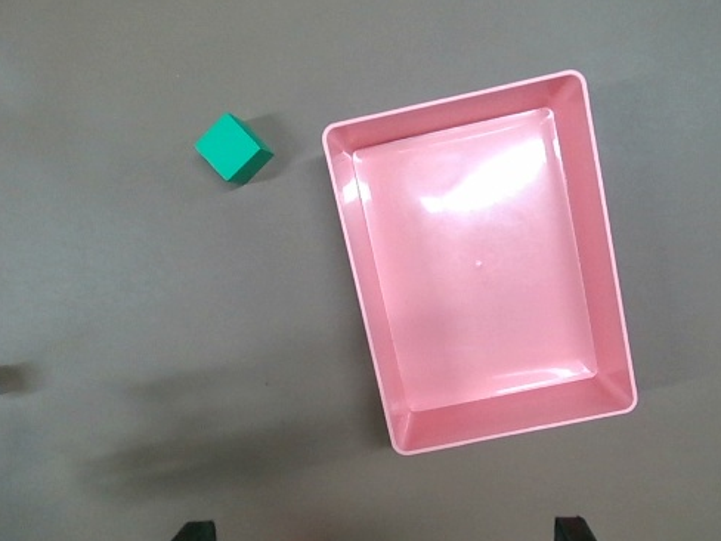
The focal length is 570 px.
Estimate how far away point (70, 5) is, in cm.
59.6
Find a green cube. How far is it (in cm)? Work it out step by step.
Location: (235, 152)
Edge pixels: (214, 167), (252, 132)
Apparent span = √((252 − 214)² + (167 − 132)²) = 52 px
Actual span ≈ 5.2 cm
Distance = focal length × actual span ÷ apparent span = 570 × 5.2 ÷ 52 = 57.0 cm
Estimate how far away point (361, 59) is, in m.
0.596
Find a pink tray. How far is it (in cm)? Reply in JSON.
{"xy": [472, 197], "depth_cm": 61.5}
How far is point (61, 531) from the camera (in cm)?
69.8
